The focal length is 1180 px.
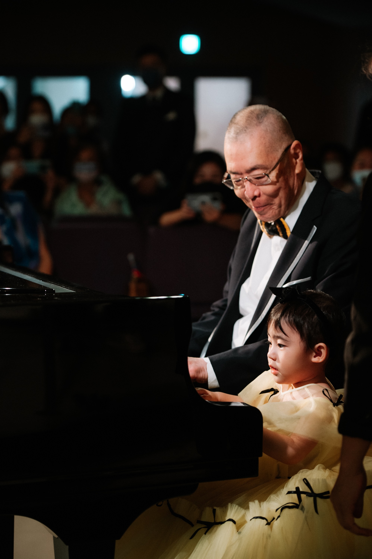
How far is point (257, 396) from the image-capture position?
10.1ft

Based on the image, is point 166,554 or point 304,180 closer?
point 166,554

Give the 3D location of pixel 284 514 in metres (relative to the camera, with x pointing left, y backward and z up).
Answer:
(-0.19, -2.35, -0.46)

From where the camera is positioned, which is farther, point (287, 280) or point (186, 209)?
point (186, 209)

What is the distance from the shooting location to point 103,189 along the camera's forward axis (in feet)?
28.4

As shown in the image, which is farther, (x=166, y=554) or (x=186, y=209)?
(x=186, y=209)

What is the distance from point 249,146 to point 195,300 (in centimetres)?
435

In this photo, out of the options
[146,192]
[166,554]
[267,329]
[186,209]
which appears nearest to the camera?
[166,554]

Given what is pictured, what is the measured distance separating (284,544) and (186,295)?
558 millimetres

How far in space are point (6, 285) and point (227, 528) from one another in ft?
2.85

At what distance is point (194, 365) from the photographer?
3.35 metres

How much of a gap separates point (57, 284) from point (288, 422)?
700 millimetres

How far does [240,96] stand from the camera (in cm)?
1509

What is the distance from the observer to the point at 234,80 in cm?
1506

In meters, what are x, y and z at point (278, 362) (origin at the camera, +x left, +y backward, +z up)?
(-0.22, -2.82, -0.20)

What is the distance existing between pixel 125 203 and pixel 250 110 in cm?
545

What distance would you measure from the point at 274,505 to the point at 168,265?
17.6 ft

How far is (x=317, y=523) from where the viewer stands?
2.34m

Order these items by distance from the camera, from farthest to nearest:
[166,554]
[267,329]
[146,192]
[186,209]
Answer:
1. [146,192]
2. [186,209]
3. [267,329]
4. [166,554]

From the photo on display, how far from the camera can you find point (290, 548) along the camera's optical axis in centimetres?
231

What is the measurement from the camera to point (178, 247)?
303 inches

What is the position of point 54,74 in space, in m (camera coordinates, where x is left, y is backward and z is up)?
(1.66, -14.92, 2.58)

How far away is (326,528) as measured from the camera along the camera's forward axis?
2342 millimetres
